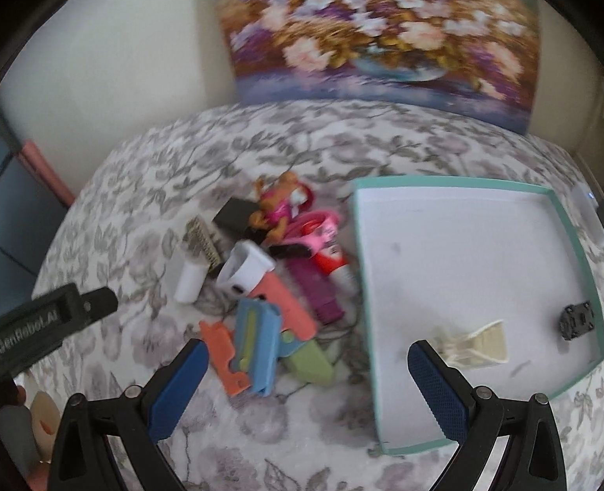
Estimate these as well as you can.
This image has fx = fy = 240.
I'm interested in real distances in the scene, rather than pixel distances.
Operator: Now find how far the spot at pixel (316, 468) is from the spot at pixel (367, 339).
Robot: 11.7 centimetres
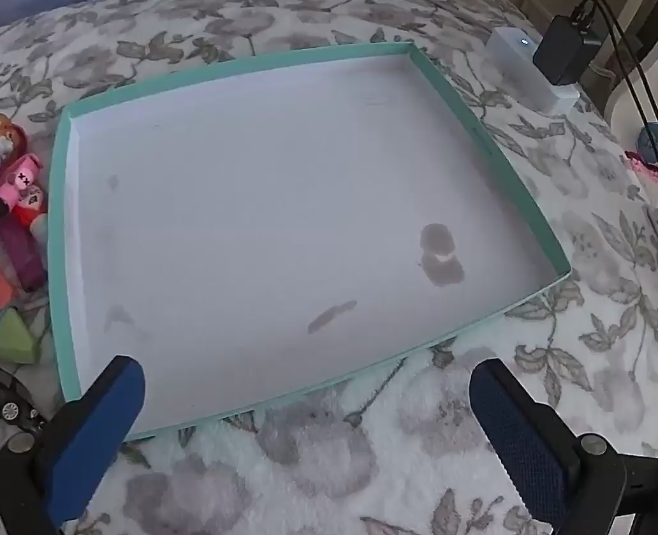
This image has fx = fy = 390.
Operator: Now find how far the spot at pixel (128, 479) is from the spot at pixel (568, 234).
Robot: 34.3 centimetres
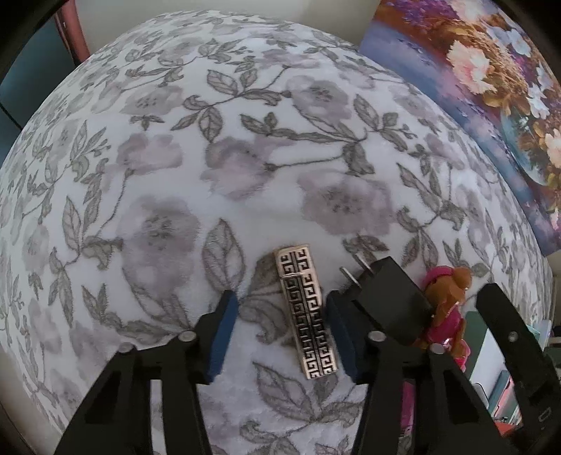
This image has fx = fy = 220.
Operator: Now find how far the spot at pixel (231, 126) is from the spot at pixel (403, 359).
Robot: 18.5 centimetres
